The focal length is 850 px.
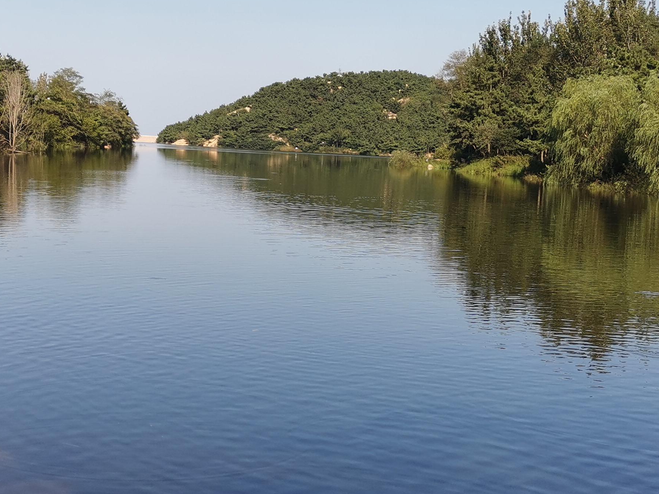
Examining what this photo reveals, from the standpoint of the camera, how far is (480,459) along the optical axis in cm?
1410

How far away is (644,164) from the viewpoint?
67.0 m

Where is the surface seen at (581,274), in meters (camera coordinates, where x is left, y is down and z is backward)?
(-9.60, 1.07, -32.55)

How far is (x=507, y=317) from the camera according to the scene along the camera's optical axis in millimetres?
25268

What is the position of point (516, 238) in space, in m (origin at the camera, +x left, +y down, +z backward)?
(-9.42, -0.38, -43.04)

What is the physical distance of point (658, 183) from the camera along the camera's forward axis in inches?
2618

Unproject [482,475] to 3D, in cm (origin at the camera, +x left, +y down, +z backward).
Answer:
(-242, 364, -1342)

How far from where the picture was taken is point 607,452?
14.7m

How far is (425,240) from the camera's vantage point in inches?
1686

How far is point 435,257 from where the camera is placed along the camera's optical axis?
3710cm

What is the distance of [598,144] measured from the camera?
74.4 m

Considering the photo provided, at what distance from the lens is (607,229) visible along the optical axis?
1861 inches
